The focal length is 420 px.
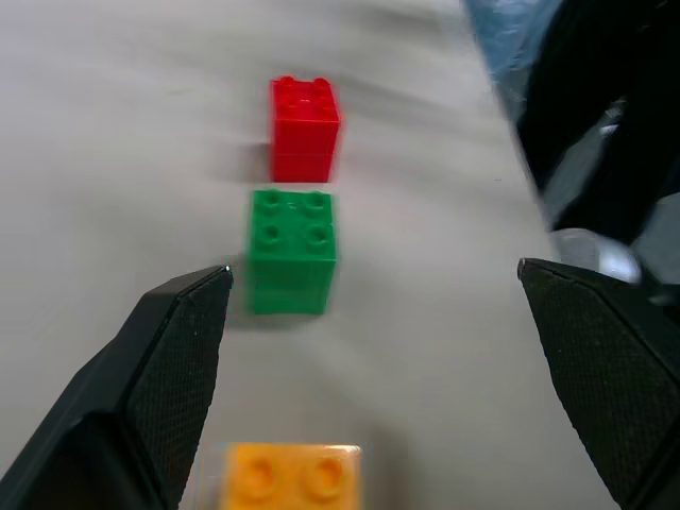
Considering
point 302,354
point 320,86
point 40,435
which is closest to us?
point 40,435

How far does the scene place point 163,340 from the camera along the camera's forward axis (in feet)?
0.215

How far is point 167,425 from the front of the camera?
0.213 ft

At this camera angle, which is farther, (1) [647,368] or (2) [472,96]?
(2) [472,96]

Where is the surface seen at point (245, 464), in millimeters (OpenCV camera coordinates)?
(-21, 47, 93)

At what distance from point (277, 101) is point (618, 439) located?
164 mm

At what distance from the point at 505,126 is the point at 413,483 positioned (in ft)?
0.723

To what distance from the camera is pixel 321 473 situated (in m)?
0.096

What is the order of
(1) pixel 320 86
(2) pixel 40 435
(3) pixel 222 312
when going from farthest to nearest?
1. (1) pixel 320 86
2. (3) pixel 222 312
3. (2) pixel 40 435

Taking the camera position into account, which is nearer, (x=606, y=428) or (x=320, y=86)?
(x=606, y=428)

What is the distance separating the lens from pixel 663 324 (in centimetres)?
6.5

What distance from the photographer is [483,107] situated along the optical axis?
0.272 metres

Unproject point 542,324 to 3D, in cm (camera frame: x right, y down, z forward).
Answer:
(4.5, 1.5, 9.3)

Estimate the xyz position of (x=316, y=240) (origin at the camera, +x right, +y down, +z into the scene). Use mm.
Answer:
(-8, -5, 140)

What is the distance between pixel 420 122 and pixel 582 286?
0.616ft

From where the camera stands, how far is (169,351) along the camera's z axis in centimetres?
6.7

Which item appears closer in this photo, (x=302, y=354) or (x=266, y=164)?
(x=302, y=354)

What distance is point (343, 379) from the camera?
0.468ft

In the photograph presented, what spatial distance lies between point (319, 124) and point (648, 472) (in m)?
0.157

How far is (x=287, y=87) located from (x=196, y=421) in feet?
0.495

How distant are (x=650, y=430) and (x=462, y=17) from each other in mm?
387

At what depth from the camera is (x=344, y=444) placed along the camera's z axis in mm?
127

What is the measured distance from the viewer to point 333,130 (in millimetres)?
182
